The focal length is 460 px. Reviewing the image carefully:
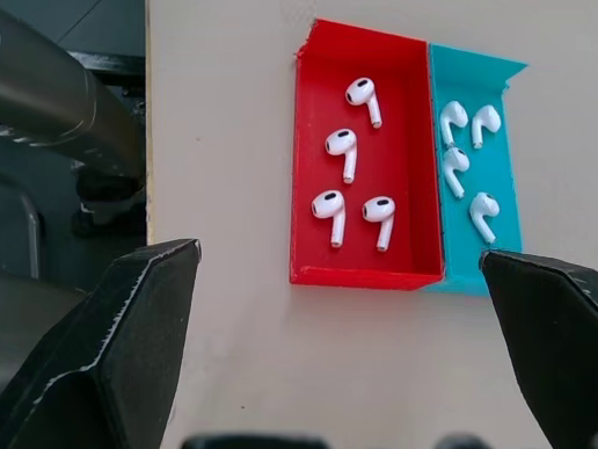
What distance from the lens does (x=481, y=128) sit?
0.298 metres

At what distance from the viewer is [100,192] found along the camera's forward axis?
650 mm

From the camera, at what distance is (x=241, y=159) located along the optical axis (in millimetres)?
262

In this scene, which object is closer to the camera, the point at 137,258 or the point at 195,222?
the point at 137,258

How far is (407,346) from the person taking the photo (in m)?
0.246

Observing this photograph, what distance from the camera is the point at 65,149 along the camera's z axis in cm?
51.0

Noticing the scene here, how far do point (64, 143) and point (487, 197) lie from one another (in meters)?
0.434

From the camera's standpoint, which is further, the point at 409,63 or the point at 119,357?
the point at 409,63

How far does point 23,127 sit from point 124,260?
456 mm

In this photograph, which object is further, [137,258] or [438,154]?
[438,154]

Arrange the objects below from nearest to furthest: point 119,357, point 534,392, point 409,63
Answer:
point 119,357
point 534,392
point 409,63

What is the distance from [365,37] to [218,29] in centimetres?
9.1

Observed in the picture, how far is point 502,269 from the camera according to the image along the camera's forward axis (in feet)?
0.305

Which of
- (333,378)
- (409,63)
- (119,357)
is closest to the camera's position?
(119,357)

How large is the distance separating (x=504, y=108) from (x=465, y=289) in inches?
5.61

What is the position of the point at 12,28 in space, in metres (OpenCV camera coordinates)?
(-0.254, -0.174, 0.410)

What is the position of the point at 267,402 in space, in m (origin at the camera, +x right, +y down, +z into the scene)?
(-0.015, 0.087, 0.222)

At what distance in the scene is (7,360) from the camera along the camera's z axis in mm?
336

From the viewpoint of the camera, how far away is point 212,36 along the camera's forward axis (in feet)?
0.927

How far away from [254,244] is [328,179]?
59mm

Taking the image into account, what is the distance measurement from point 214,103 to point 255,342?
13.8 cm

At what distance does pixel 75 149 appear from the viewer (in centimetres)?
51.4

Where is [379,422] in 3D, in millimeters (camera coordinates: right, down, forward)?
(41, 101, 230)
